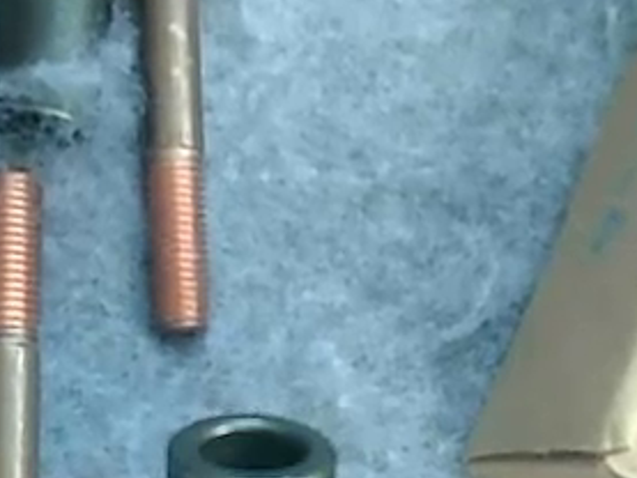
Operator: What's the 3D distance point (58, 219) to point (569, 40)? Reply in plain English.
Robot: They're about 0.100 m apart.
Operator: How far into the scene is point (481, 465), counting from the camera? Reply in plain English.
Robot: Depth: 0.165 m.
Operator: Length of the straight line joining point (481, 465) and point (479, 175)? Reply in plain English.
Robot: They're about 0.053 m apart.
Operator: Point (569, 40) — depth? Reply in plain English.
Robot: It's roughly 0.199 m from the lens.
Operator: Looking at this photo, what's the depth of point (555, 304)? Reply in plain English.
Robot: It's about 0.166 m away.
Operator: Along the viewing direction, how far away is point (479, 175)? Reply in plain English.
Robot: 0.188 m.
Operator: i need the depth for point (67, 440)
Reply in plain English.
Robot: It's 0.162 m away.
Operator: Roughly how far is point (219, 79) from point (67, 440) in the actual scene? Reply in plain English.
Robot: Best guess: 0.067 m.
